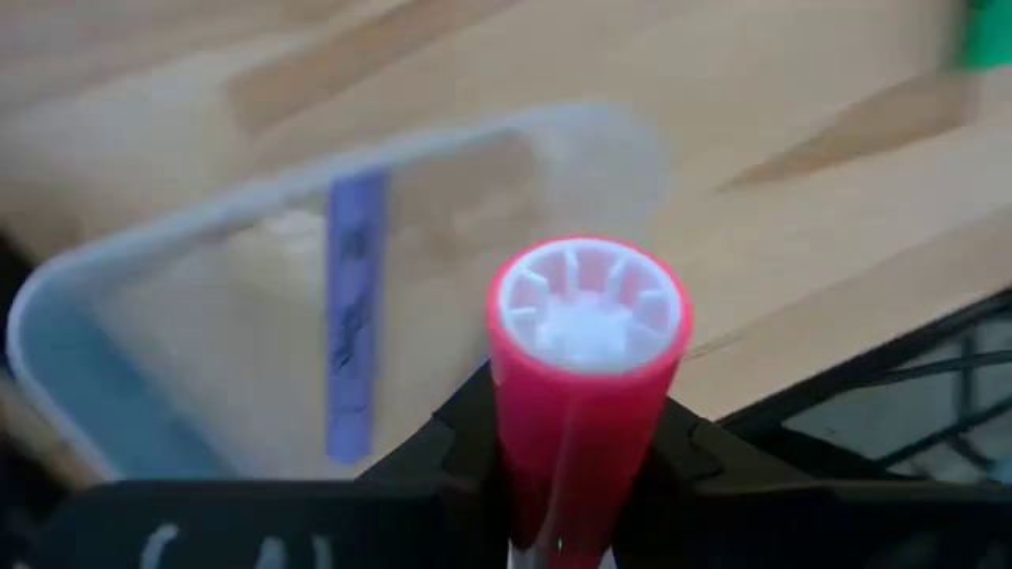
the purple marker at [356, 204], width

2.0 cm

which is deeper the pink marker at [589, 307] or the purple marker at [356, 204]

the purple marker

